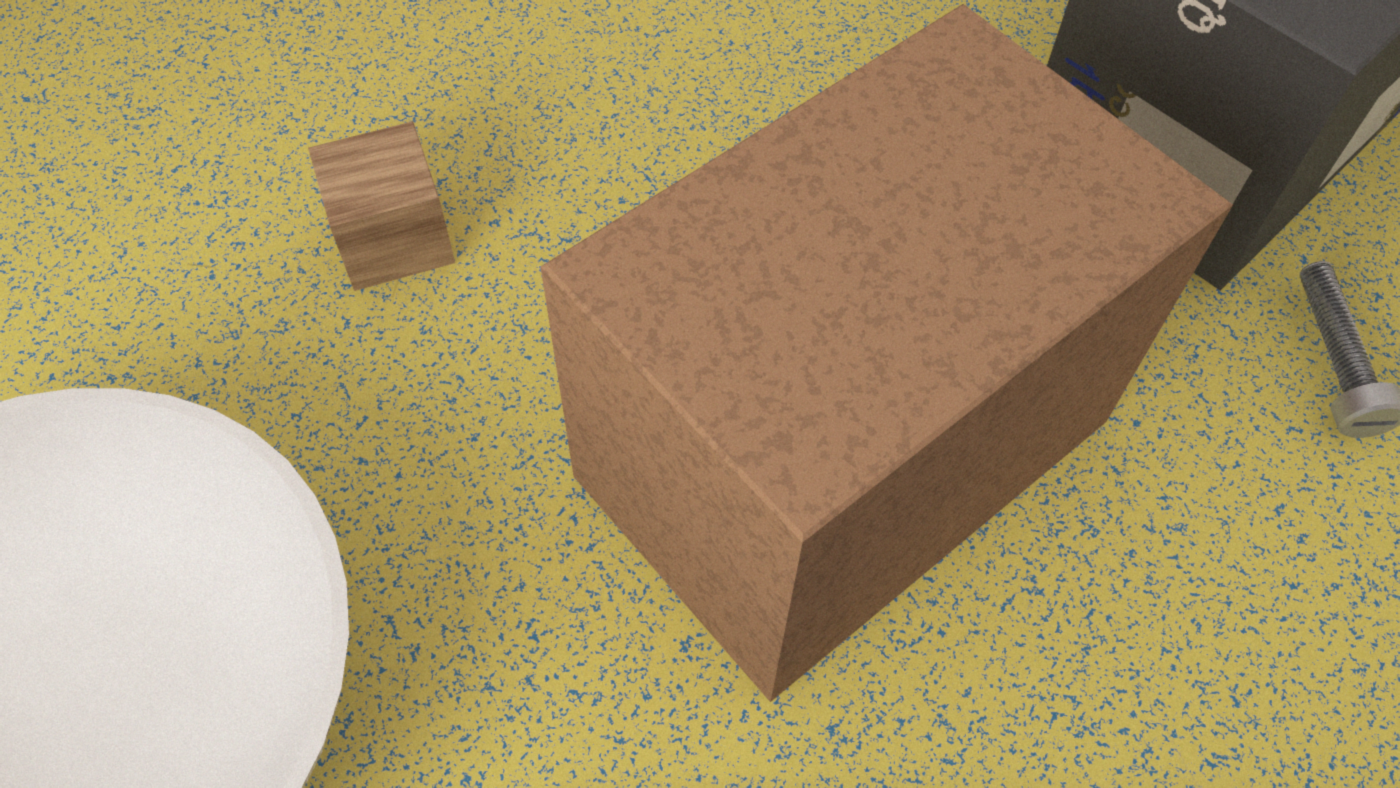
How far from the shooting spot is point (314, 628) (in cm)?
24.8

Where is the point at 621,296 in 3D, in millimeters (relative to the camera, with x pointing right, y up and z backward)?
(-14, 17, -214)

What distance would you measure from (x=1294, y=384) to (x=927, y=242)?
135mm

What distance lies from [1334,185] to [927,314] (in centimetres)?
18.6

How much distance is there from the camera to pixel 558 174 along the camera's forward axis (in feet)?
1.10

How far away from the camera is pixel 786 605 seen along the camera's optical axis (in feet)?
0.70

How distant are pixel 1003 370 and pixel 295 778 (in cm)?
14.1

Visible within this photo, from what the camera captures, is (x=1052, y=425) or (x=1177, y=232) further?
(x=1052, y=425)

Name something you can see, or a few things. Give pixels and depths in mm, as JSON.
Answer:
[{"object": "box", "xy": [865, 333], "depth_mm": 211}]

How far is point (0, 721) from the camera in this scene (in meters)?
0.25

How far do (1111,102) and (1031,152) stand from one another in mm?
86

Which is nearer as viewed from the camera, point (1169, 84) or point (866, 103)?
point (866, 103)

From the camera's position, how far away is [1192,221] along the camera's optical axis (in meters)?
0.23

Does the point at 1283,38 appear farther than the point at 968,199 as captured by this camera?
Yes

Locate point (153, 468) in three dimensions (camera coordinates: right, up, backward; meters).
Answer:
(-0.117, -0.016, -0.266)

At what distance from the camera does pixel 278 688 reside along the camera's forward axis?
251 millimetres

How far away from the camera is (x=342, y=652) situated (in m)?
0.23

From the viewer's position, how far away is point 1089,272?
0.22m
